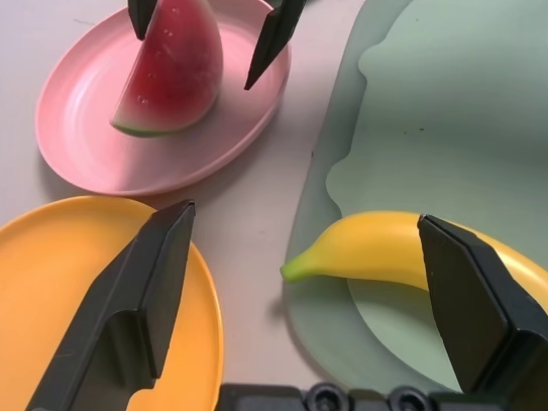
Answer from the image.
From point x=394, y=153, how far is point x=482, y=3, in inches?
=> 5.4
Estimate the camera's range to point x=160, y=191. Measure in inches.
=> 10.1
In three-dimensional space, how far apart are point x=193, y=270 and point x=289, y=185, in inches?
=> 3.1
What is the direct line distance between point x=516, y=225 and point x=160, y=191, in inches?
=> 8.2
